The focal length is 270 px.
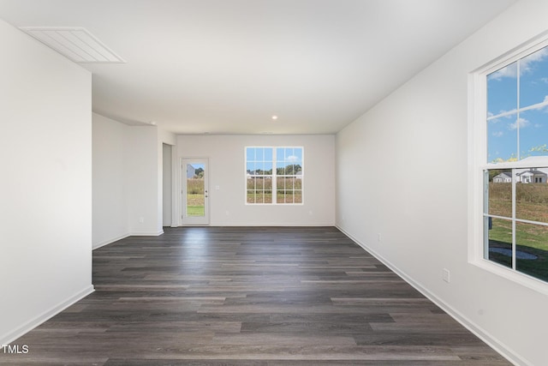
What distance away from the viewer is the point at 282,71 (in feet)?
10.4

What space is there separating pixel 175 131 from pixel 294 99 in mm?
4089

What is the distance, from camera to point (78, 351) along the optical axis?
2.10 metres

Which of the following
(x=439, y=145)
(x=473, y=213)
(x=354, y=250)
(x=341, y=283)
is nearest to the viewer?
(x=473, y=213)

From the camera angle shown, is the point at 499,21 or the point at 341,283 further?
the point at 341,283

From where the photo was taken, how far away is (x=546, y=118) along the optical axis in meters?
1.85

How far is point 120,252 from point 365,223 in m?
4.65

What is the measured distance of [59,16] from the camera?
2.13 metres

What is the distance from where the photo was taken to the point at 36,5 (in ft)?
6.54

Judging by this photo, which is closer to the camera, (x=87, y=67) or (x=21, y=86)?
(x=21, y=86)

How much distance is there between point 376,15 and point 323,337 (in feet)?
8.62

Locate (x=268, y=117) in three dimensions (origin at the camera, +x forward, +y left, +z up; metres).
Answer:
(5.46, 0.11, 1.33)

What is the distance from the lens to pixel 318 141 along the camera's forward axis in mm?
7781

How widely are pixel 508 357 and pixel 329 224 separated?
5.83 metres

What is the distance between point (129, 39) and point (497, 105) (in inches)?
128

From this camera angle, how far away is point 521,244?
6.62 ft

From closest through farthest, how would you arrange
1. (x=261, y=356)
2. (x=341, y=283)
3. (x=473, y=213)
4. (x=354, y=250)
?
(x=261, y=356) → (x=473, y=213) → (x=341, y=283) → (x=354, y=250)

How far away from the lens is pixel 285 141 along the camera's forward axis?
7.78 metres

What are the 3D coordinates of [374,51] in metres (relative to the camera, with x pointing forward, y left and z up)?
(2.68, -1.00, 1.31)

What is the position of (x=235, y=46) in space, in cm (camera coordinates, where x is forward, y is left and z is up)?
(259, 37, 130)

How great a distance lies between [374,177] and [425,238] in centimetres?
179

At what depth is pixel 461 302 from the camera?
251 centimetres
